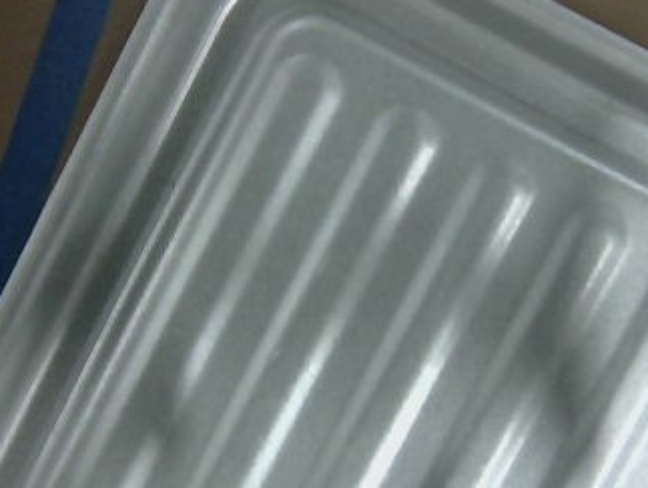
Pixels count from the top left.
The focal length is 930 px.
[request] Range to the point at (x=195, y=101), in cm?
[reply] 17.1 centimetres
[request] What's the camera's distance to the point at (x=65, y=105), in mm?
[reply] 176 millimetres
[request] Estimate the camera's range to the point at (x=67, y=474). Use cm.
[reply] 18.1 centimetres
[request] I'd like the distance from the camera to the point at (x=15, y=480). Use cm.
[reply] 18.2 centimetres
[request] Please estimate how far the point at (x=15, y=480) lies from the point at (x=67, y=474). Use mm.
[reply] 10 millimetres
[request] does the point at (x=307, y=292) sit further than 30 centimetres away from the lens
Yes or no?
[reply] No
